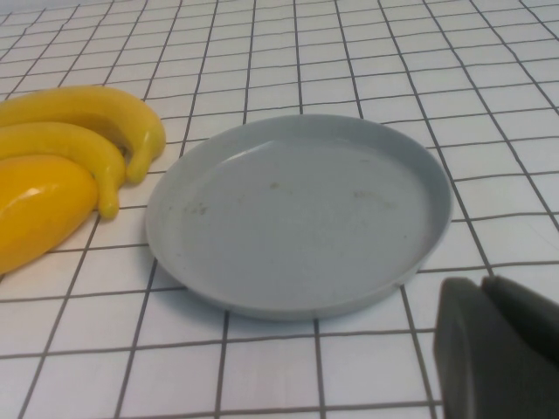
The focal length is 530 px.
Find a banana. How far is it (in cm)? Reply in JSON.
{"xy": [107, 111], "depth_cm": 42.9}
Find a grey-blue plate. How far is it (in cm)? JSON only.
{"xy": [292, 217], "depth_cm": 34.9}
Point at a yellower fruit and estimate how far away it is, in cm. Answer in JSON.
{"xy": [47, 192], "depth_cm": 33.7}
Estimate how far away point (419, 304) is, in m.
0.287
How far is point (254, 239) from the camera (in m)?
0.338
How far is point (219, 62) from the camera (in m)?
0.545
